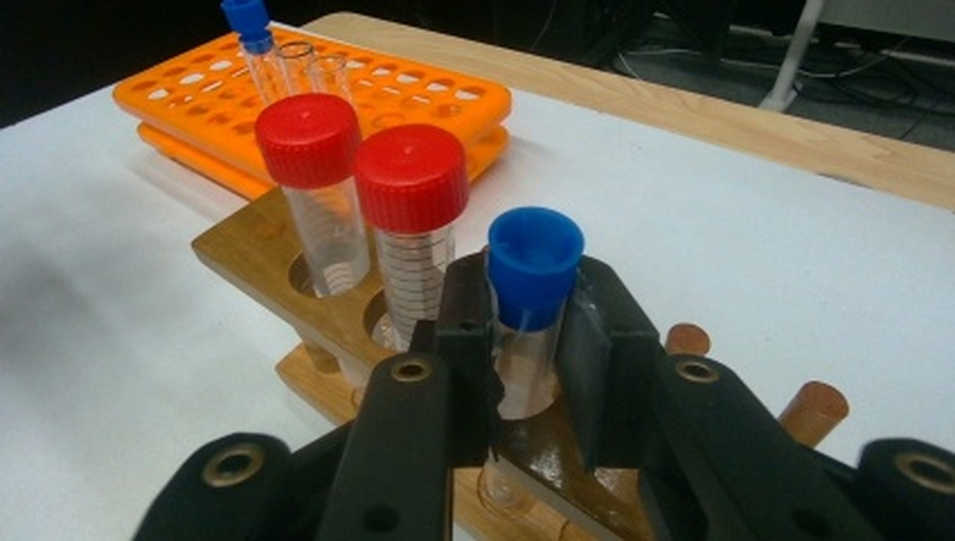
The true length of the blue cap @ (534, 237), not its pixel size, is 2 centimeters.
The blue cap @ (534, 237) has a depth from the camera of 7 centimeters.
